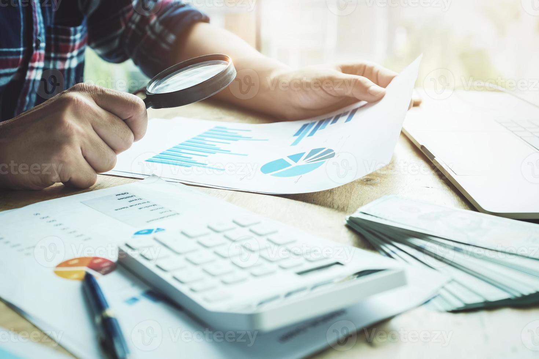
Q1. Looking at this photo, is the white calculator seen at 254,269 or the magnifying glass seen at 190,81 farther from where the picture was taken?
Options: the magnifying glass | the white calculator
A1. the magnifying glass

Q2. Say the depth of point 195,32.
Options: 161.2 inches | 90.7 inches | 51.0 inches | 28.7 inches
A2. 28.7 inches

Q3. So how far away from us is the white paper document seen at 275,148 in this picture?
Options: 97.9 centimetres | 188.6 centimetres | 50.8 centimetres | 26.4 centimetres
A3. 50.8 centimetres

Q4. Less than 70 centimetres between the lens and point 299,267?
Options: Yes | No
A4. Yes

